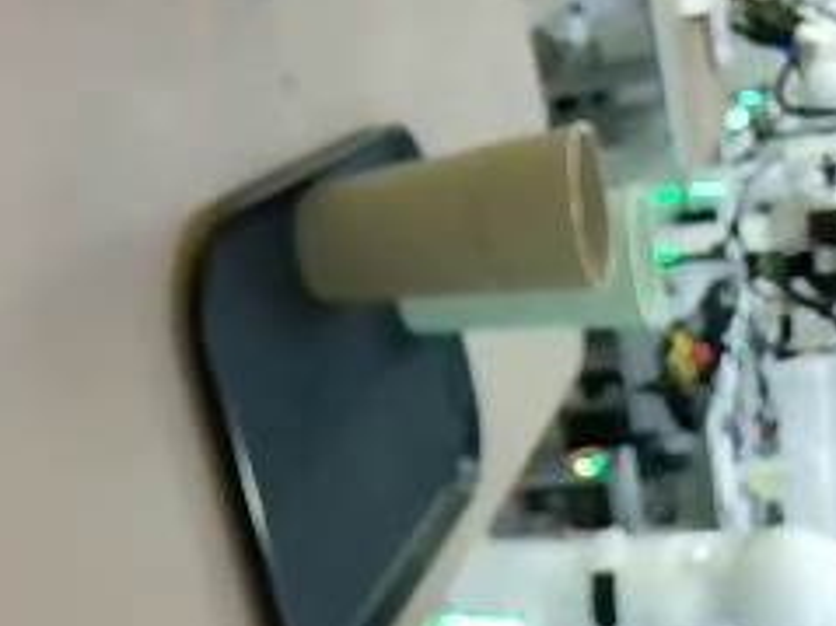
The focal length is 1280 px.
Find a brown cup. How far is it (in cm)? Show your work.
Position in the image: (494, 218)
Edge pixels: (300, 227), (607, 206)
Apparent span = √((607 - 300)² + (227 - 206)²) = 308 px
Physical span ≈ 16.6 cm
Distance = focal length · physical span / apparent span = 1280 · 16.6 / 308 = 69.0 cm
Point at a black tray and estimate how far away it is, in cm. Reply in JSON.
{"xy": [348, 428], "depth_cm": 72.7}
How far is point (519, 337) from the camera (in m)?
1.09
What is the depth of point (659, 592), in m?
1.15
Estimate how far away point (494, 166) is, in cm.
63.5
